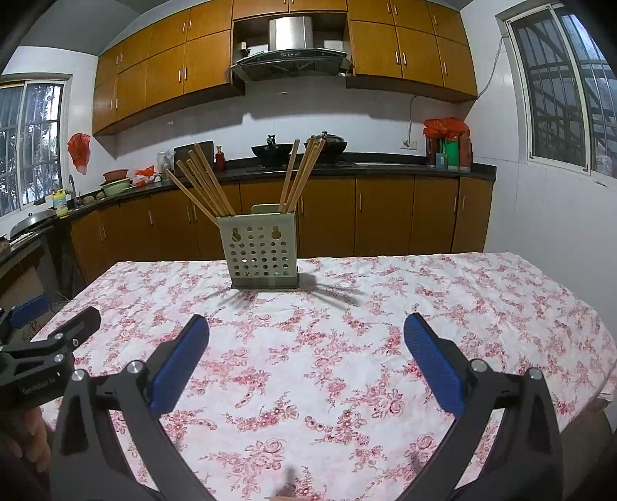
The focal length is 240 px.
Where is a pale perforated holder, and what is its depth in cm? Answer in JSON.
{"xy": [258, 241], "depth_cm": 39.3}
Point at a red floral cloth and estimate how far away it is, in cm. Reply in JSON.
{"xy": [307, 395], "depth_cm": 22.3}
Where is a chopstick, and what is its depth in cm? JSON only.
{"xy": [285, 185], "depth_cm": 33.6}
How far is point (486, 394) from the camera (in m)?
0.05
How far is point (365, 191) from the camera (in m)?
1.48
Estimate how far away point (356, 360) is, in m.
0.27
